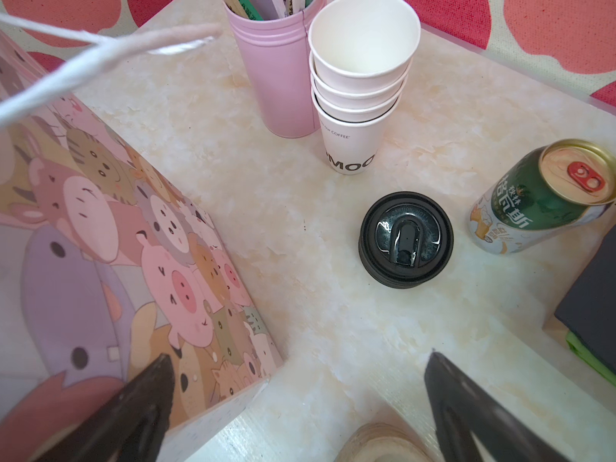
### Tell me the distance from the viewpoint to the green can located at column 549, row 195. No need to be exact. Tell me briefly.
I'd say 0.20m.

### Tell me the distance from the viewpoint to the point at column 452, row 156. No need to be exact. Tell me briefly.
I'd say 0.34m.

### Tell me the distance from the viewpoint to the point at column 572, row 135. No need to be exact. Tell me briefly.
I'd say 0.33m.

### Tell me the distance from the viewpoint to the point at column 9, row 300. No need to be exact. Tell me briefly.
I'd say 0.06m.

